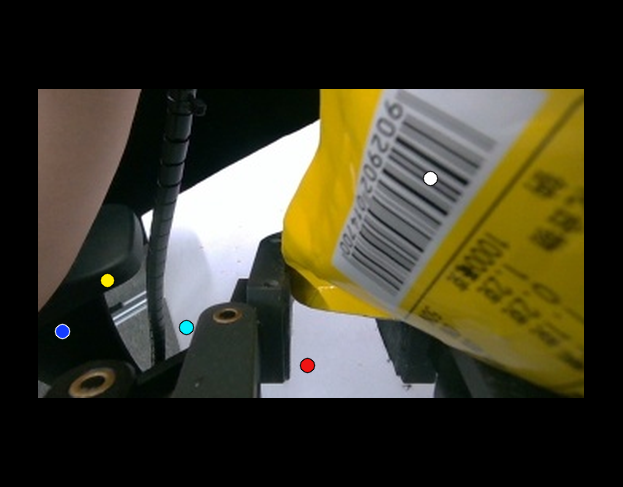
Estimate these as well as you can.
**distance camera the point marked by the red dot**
8.5 inches.

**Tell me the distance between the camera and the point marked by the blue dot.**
10.9 inches.

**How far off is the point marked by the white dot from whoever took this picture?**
1.9 inches.

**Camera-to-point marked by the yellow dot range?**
9.1 inches.

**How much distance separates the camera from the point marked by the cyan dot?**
10.2 inches.

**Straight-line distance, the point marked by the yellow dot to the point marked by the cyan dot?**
2.5 inches.

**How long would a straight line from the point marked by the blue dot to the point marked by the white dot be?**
12.9 inches.

